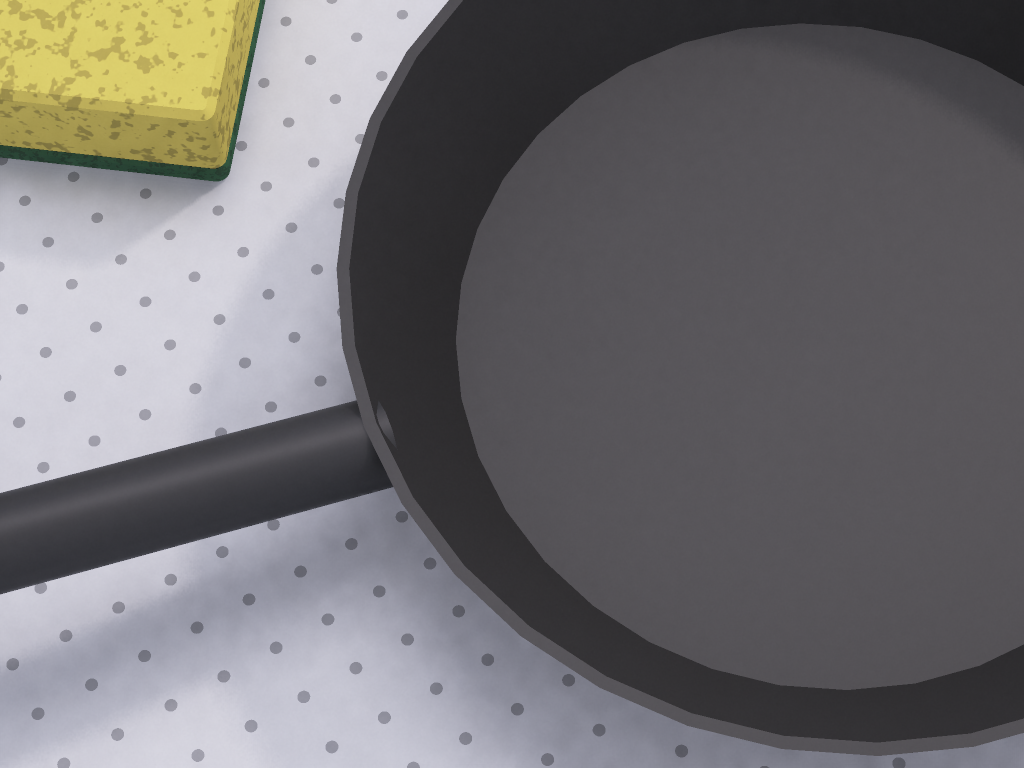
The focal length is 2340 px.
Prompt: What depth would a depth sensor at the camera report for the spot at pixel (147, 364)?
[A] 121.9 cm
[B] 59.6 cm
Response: B

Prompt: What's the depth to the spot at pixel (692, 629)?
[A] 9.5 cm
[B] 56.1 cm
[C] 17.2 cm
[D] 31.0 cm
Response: B

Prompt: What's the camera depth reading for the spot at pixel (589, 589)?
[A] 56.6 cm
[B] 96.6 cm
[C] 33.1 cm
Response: A

